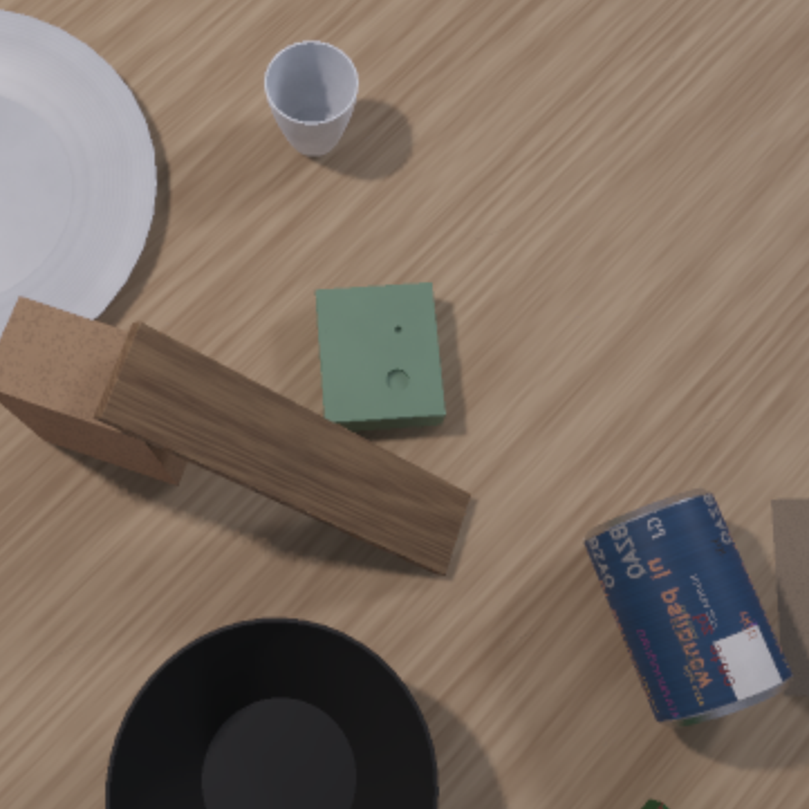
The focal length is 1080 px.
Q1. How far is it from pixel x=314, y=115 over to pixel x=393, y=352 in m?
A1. 0.174 m

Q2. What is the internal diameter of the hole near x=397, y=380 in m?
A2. 0.013 m

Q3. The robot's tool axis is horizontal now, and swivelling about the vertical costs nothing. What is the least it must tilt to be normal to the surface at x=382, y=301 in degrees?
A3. 90 deg

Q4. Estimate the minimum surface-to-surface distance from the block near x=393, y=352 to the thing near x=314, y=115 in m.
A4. 0.092 m

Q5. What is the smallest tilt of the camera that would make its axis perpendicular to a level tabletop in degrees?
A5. 16 deg

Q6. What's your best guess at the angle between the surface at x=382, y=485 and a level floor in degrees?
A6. 37 deg

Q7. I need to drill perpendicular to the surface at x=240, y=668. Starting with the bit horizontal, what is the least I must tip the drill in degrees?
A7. 35 deg

